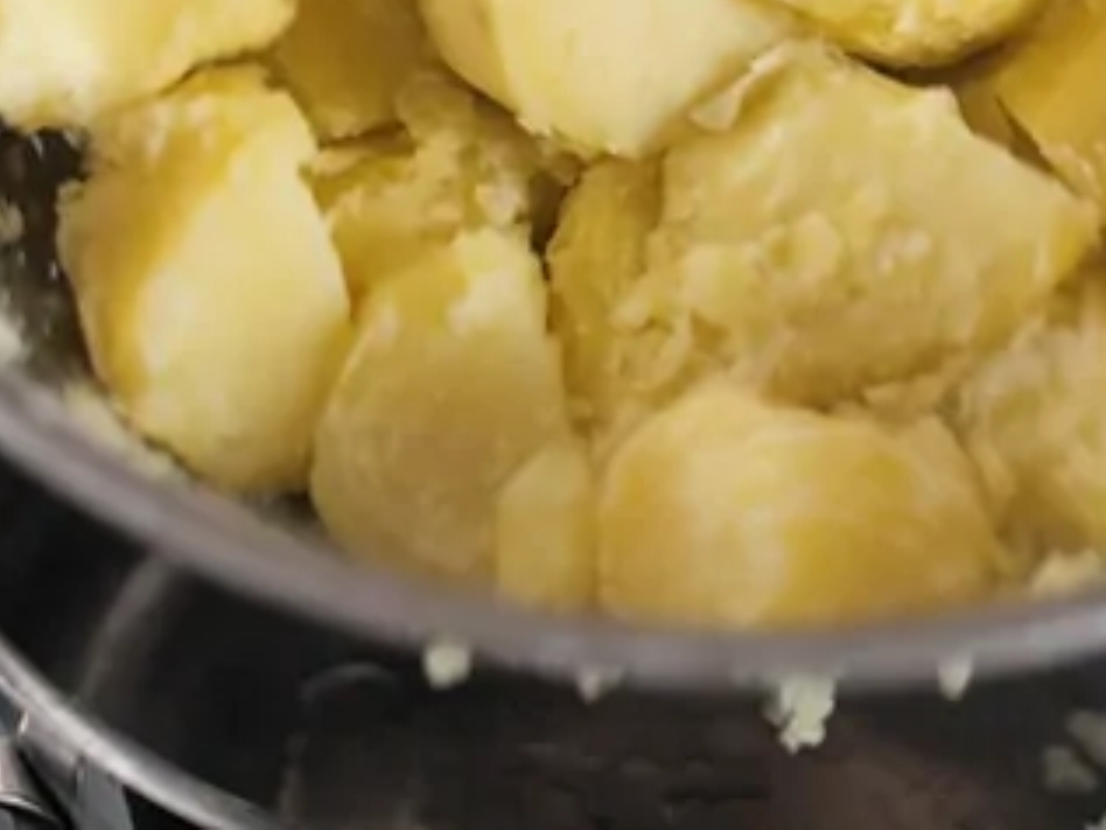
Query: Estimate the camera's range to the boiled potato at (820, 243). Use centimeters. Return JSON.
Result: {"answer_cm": 49.4}
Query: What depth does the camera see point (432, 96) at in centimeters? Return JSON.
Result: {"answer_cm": 52.2}
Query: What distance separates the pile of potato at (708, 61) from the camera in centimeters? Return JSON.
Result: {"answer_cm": 50.5}
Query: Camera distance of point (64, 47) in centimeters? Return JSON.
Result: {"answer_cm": 48.9}
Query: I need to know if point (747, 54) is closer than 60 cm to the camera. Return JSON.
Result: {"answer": true}
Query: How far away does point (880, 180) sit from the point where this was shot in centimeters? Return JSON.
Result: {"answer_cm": 49.5}
